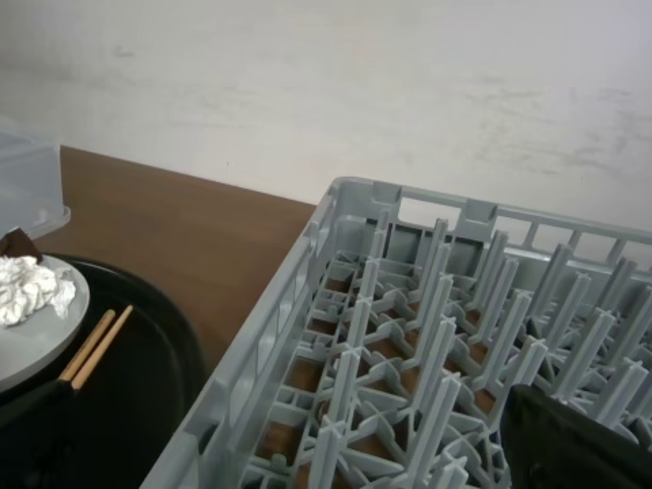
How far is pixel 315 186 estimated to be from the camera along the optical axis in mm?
651

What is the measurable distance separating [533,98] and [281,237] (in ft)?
1.109

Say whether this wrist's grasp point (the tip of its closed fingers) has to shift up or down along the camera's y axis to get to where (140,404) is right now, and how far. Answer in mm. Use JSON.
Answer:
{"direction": "down", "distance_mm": 77}

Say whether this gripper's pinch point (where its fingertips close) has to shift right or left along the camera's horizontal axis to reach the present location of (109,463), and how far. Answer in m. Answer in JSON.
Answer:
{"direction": "left", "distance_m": 0.122}

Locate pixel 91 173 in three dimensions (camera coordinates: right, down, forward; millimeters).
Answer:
(-366, -112, 657)

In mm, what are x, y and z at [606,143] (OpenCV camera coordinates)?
(321, -117, 532)

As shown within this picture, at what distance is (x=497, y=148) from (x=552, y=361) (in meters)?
0.280

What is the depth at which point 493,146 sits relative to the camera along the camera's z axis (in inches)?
22.26

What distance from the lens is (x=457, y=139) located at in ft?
1.879

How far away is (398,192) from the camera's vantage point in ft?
1.546

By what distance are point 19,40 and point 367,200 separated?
2.172 ft

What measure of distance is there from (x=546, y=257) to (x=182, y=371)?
350 millimetres

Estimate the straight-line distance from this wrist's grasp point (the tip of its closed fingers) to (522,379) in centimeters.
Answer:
25.4

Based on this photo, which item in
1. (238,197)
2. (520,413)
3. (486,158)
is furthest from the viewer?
(238,197)

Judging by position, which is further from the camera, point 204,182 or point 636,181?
point 204,182

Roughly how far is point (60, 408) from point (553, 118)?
1.906 ft

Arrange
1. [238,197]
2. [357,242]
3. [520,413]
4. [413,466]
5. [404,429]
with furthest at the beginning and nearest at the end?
1. [238,197]
2. [357,242]
3. [404,429]
4. [413,466]
5. [520,413]

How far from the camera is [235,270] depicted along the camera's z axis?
18.60 inches

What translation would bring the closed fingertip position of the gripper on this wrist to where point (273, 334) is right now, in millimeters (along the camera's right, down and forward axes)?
(-24, 20, 172)

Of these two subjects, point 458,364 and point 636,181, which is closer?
point 458,364

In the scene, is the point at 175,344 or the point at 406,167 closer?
the point at 175,344

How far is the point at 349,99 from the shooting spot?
0.588 metres

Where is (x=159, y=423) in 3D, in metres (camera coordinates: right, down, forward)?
(-0.111, 0.120, 0.286)

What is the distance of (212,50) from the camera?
0.610m

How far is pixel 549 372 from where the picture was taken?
37.8 centimetres

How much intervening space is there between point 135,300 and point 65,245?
0.152m

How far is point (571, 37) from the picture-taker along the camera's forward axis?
1.639 feet
